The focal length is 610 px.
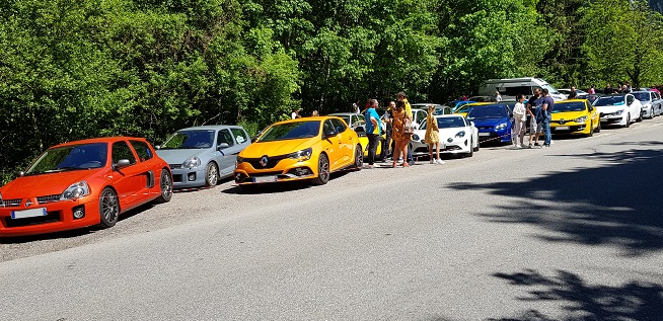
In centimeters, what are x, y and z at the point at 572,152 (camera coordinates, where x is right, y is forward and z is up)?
(666, 1680, 22)

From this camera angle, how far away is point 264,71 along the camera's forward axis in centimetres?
2282

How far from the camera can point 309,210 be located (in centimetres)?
1017

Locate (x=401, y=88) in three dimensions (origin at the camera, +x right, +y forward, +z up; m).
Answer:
(4.21, 36.45, 4.30)

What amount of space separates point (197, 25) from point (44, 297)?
16.9m

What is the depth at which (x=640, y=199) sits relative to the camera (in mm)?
9218

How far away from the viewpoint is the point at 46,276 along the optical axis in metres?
6.92

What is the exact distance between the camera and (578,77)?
189 ft

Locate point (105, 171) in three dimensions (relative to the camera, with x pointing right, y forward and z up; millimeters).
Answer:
(-3861, 10572, -190)

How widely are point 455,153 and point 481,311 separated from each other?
14163 mm

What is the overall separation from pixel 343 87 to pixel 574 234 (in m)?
24.1

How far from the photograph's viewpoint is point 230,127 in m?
17.1

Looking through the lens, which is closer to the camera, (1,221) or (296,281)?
(296,281)

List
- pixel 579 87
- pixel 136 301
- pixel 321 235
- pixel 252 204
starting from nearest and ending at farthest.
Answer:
1. pixel 136 301
2. pixel 321 235
3. pixel 252 204
4. pixel 579 87

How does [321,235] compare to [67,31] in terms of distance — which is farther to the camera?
[67,31]

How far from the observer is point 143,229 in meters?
9.88

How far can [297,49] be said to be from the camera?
91.0 feet

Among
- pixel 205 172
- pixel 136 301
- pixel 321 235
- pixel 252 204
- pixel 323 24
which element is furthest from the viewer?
pixel 323 24

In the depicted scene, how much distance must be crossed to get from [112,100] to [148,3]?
19.9 ft

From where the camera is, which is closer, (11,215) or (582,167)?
(11,215)

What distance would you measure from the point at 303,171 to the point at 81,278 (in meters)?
7.05

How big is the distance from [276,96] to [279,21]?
4.56 m

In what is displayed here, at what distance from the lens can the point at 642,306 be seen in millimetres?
4777
